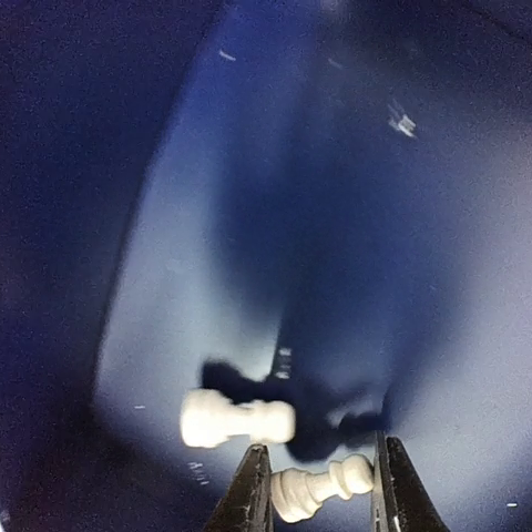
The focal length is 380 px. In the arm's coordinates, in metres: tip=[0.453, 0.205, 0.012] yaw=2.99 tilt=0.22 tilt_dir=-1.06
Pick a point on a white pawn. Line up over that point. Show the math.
White pawn: at (212, 420)
Spot straight below the gripper: (321, 457)
Error right in the image ~ -0.027 m
Error up in the image ~ 0.014 m
Image right, in the arm's axes = (cos(yaw), sin(yaw)) = (cos(2.99), sin(2.99)) = (-0.989, 0.151)
Image up, in the arm's axes = (-sin(yaw), cos(yaw)) = (-0.151, -0.989)
Move = error right * image right + error up * image up = -0.027 * (-0.989, 0.151) + 0.014 * (-0.151, -0.989) = (0.025, -0.018) m
Goal = tip + move = (0.453, 0.205) + (0.025, -0.018) = (0.478, 0.187) m
Distance to move = sqrt(0.025**2 + (-0.018)**2) = 0.031 m
Lined up to begin with (within 0.02 m)? 0.031 >= 0.02, so no
